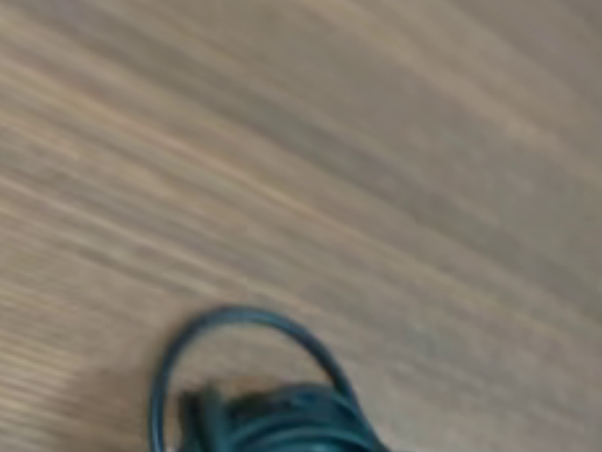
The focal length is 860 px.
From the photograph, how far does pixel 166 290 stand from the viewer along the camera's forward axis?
20.4 centimetres

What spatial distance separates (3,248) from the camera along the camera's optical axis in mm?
183

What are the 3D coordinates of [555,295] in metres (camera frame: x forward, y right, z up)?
(0.293, 0.086, -0.024)

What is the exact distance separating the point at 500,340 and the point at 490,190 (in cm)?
5.2

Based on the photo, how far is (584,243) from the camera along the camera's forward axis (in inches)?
12.31

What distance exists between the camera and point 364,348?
9.24 inches

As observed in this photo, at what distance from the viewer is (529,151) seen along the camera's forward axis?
1.021ft

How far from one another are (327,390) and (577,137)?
0.175 metres

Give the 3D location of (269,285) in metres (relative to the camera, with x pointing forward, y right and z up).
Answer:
(0.223, -0.009, -0.016)

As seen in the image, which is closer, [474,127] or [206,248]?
[206,248]

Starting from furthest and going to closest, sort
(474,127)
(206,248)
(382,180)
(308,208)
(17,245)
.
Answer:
(474,127)
(382,180)
(308,208)
(206,248)
(17,245)

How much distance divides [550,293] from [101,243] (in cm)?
16.2

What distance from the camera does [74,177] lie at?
0.200m

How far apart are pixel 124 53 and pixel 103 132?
25 mm

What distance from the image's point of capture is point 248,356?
212 mm

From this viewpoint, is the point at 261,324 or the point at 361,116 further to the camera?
the point at 361,116

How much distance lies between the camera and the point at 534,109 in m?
0.322

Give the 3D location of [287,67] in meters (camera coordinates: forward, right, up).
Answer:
(0.253, -0.004, 0.046)

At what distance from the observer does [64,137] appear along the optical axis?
20.1 centimetres

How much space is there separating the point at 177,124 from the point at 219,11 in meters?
0.042

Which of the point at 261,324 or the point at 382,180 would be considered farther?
the point at 382,180

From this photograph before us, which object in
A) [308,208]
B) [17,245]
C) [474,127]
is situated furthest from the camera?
[474,127]

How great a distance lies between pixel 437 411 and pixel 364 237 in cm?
5.4
